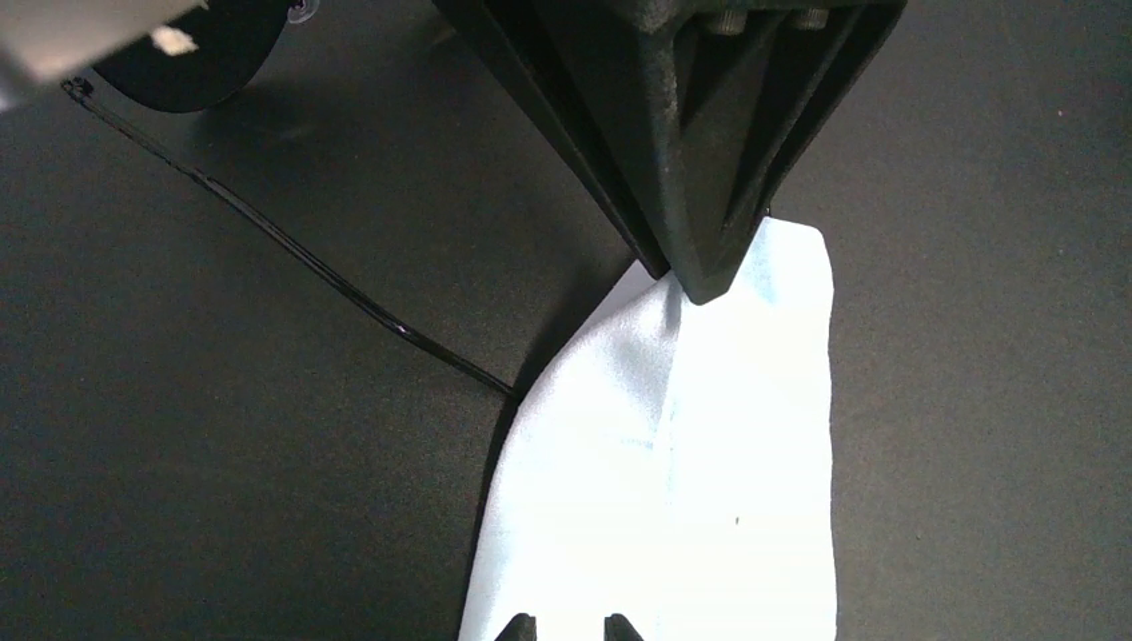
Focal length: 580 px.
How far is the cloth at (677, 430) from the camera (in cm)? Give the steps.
Physical size ≈ 9.4 cm
Opposite edges: (511, 430), (828, 430)
Apparent size = 828 - 511 = 317 px
Depth = focal length * physical size / apparent size = 580 * 9.4 / 317 = 17.2 cm
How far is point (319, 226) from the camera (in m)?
0.172
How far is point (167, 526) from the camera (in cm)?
14.5
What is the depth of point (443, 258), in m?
0.174
